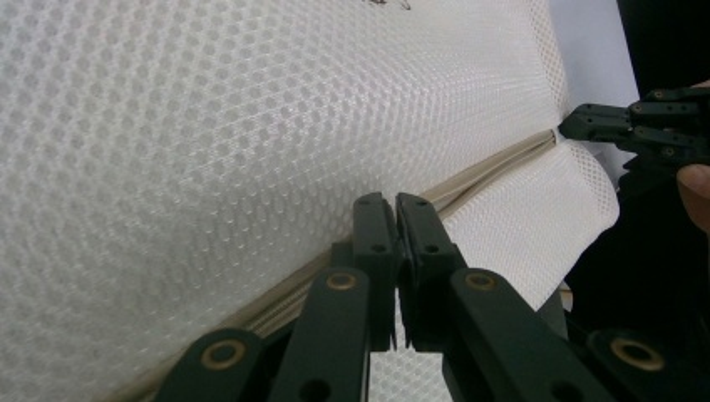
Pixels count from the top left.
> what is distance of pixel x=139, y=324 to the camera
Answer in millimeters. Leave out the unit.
81
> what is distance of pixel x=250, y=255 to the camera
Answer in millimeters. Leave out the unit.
97
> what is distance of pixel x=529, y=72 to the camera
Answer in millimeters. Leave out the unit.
253
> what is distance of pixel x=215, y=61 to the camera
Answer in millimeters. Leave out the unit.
91
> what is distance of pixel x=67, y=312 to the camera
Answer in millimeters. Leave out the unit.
73
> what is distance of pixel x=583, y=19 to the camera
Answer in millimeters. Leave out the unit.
351
